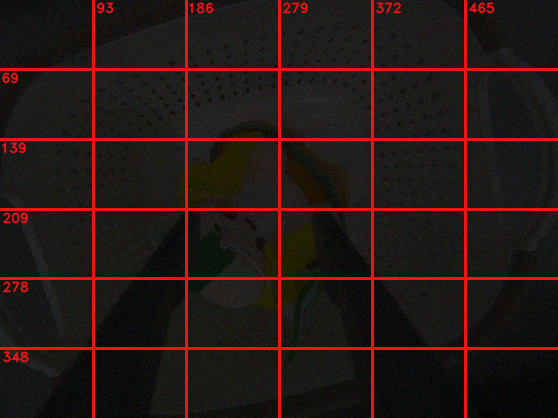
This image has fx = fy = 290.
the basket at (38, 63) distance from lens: 14.1 cm
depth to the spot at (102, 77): 17.6 cm
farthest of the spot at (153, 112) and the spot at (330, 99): the spot at (330, 99)
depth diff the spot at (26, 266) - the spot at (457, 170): 8.6 cm
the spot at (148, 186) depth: 28.5 cm
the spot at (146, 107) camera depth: 24.2 cm
